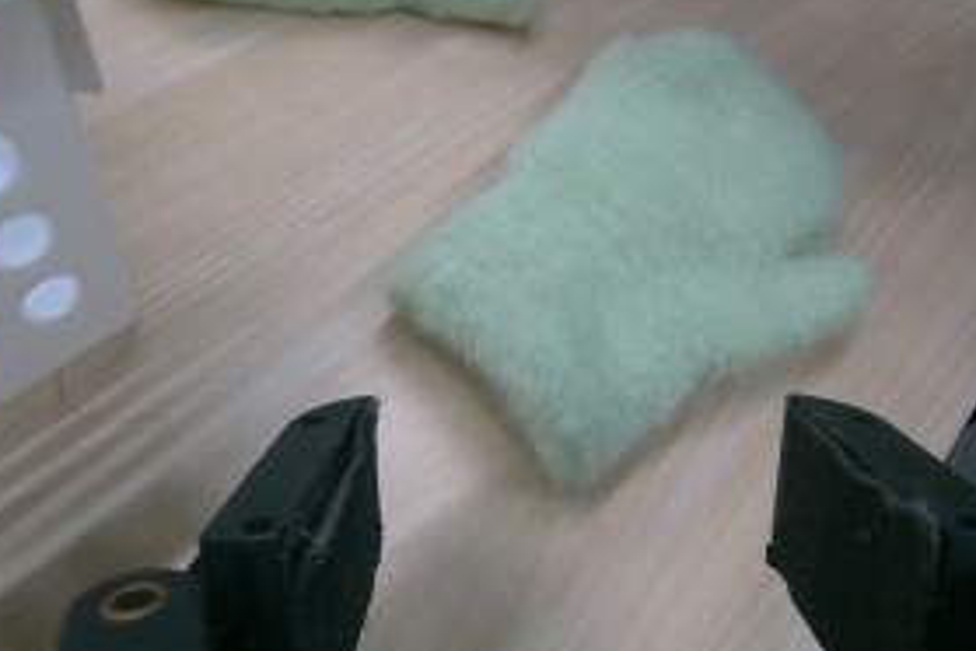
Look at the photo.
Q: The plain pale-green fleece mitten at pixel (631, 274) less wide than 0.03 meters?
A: No
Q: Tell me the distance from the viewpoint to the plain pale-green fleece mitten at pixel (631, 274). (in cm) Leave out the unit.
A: 15.1
